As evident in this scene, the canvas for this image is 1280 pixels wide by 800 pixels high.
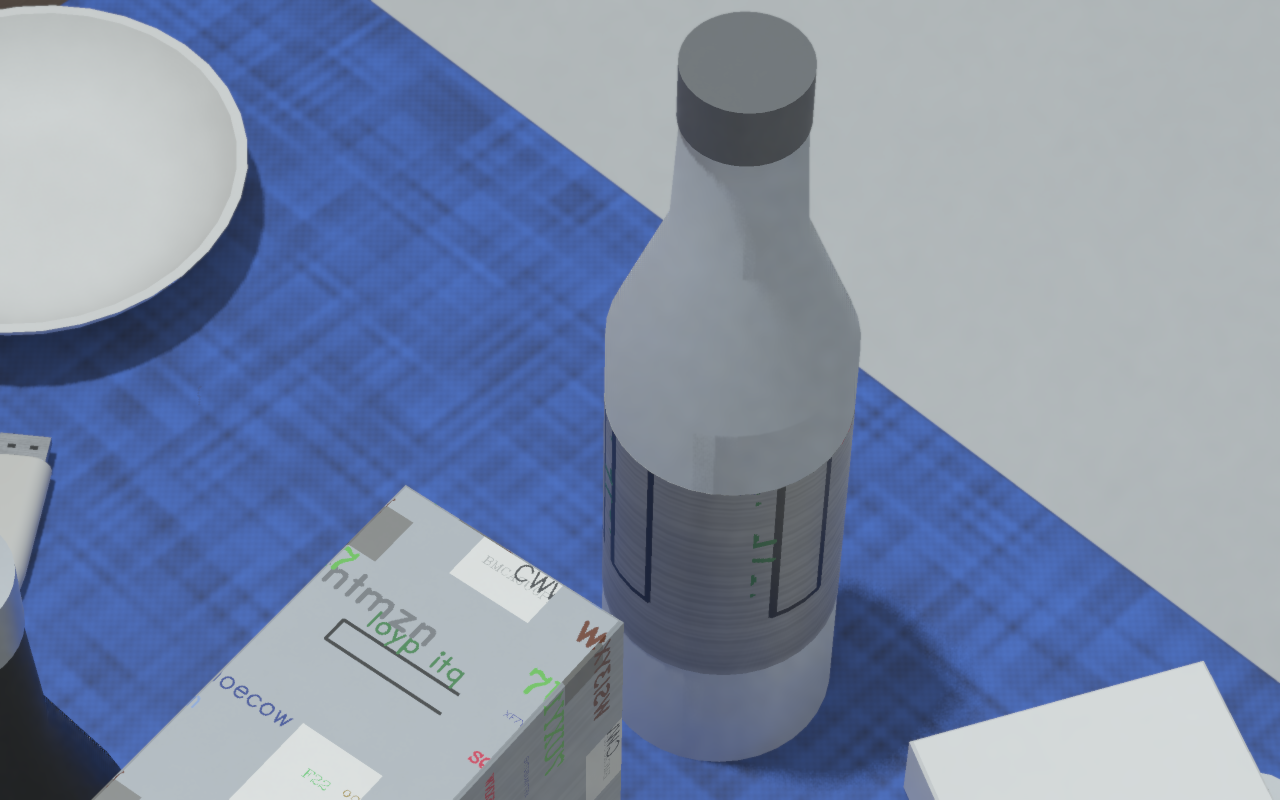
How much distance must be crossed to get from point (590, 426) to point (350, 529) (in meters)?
0.074

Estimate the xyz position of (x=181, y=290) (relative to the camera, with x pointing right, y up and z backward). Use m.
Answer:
(-0.129, 0.031, -1.084)

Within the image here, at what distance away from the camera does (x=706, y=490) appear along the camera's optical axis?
898 mm

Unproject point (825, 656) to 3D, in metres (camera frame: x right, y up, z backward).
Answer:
(0.048, -0.066, -0.983)

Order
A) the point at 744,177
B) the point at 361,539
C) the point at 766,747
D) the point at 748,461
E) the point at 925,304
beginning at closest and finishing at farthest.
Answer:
the point at 361,539, the point at 744,177, the point at 748,461, the point at 766,747, the point at 925,304

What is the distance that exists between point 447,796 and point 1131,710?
0.290 metres

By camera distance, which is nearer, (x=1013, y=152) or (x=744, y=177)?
(x=744, y=177)

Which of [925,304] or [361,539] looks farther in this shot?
[925,304]

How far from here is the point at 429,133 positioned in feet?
3.680

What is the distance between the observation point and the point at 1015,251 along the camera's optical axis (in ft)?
7.294

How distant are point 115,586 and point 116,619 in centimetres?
1.1

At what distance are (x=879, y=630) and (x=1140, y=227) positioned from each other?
1252 millimetres

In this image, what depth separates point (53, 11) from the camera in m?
1.116

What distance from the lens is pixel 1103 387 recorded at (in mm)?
2162

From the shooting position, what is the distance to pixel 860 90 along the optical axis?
2.299 meters

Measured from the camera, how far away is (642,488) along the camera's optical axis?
910 millimetres

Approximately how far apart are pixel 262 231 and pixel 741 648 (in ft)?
0.747

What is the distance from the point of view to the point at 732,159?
829 millimetres

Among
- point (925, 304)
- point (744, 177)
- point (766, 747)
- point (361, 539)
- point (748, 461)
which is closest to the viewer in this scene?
point (361, 539)

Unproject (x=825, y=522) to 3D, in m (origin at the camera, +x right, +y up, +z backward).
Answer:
(0.045, -0.030, -0.926)

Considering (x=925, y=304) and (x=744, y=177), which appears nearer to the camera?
(x=744, y=177)

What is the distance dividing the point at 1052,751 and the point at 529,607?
0.805 ft

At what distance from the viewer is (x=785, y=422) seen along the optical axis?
881mm
